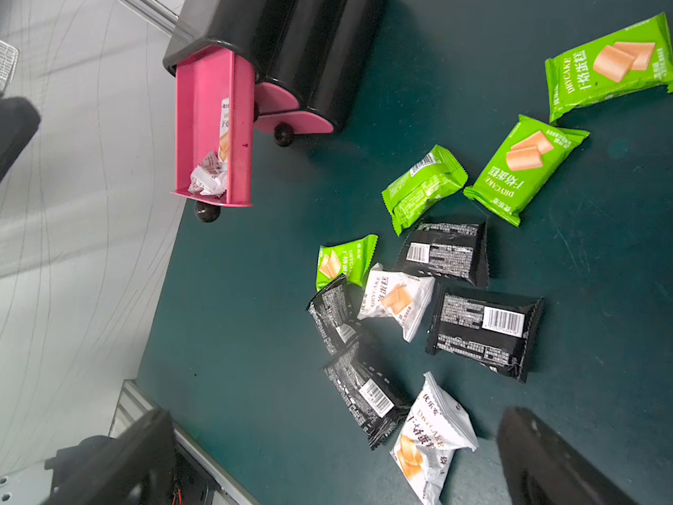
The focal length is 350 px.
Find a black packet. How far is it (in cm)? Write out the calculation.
Location: (485, 324)
Endpoints: (433, 315), (534, 340)
Size in the image = sqrt((534 - 433)**2 + (340 - 315)**2) = 104 px
Real size ~ 7.5 cm
Depth = focal length * real size / size in the image = 350 * 7.5 / 104 = 25.2 cm
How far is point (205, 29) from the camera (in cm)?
36.1
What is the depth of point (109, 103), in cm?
74.3
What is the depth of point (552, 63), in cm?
28.7
